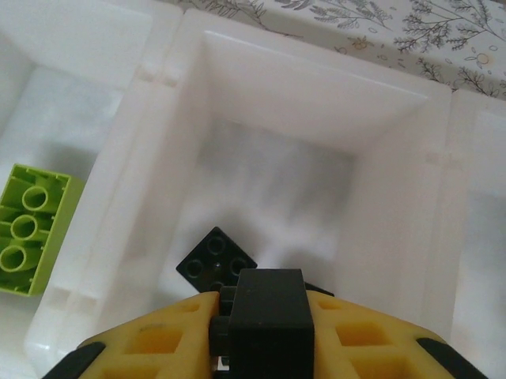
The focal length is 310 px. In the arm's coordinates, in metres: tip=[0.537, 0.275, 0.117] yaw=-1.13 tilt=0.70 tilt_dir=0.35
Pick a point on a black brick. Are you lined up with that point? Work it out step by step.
Black brick: at (265, 292)
Going straight down, the gripper lands at: (259, 306)
Error right in the image ≈ 0.000 m
Error up in the image ≈ 0.005 m
Image right, in the arm's axes = (cos(yaw), sin(yaw)) = (cos(-1.13), sin(-1.13)) = (0.427, -0.904)
Image up, in the arm's axes = (-sin(yaw), cos(yaw)) = (0.904, 0.427)
Move = error right × image right + error up × image up = 0.000 × (0.427, -0.904) + 0.005 × (0.904, 0.427) = (0.005, 0.002) m
New position = tip + move = (0.537, 0.275) + (0.005, 0.002) = (0.542, 0.277) m
Length of the move = √(0.005² + 0.002²) = 0.005 m
Lined up (within 0.02 m)? 0.005 < 0.02, so yes
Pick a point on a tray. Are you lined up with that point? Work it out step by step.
Tray: at (317, 87)
Going straight down, the gripper lands at: (259, 306)
Error right in the image ≈ 0.031 m
Error up in the image ≈ 0.092 m
Image right, in the arm's axes = (cos(yaw), sin(yaw)) = (cos(-1.13), sin(-1.13)) = (0.427, -0.904)
Image up, in the arm's axes = (-sin(yaw), cos(yaw)) = (0.904, 0.427)
Move = error right × image right + error up × image up = 0.031 × (0.427, -0.904) + 0.092 × (0.904, 0.427) = (0.096, 0.011) m
New position = tip + move = (0.537, 0.275) + (0.096, 0.011) = (0.633, 0.286) m
Length of the move = √(0.096² + 0.011²) = 0.097 m
Lined up (within 0.02 m)? 0.097 ≥ 0.02, so no
